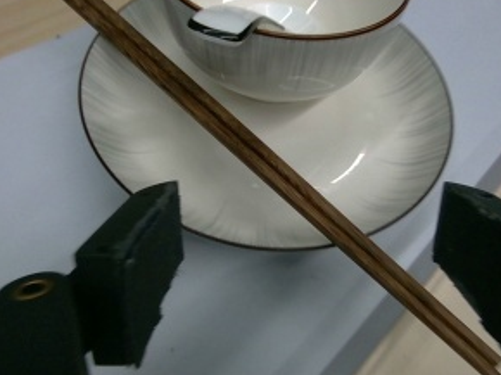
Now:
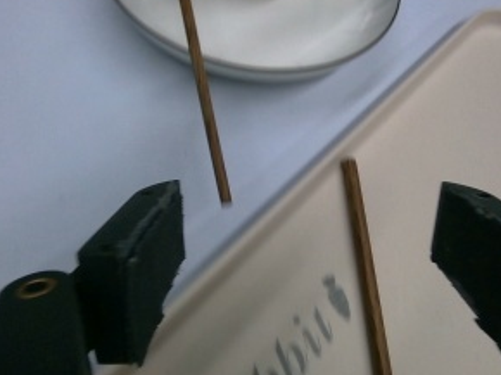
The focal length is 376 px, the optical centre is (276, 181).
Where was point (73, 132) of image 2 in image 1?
hidden
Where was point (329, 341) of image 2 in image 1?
out of view
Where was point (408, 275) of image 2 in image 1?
out of view
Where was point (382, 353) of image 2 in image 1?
out of view
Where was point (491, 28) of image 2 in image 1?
out of view
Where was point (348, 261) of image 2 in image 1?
out of view
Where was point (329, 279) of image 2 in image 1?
out of view
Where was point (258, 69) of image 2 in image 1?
[267, 246]
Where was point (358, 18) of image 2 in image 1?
[398, 142]
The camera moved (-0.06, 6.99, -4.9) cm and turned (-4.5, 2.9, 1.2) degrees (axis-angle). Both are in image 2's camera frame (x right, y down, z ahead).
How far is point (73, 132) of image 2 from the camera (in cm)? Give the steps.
Same point in image 1: hidden, so can't triangulate
Estimated depth ≈ 19.1 cm
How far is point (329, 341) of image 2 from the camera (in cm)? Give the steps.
Same point in image 1: out of view, so can't triangulate
Estimated depth ≈ 16.4 cm
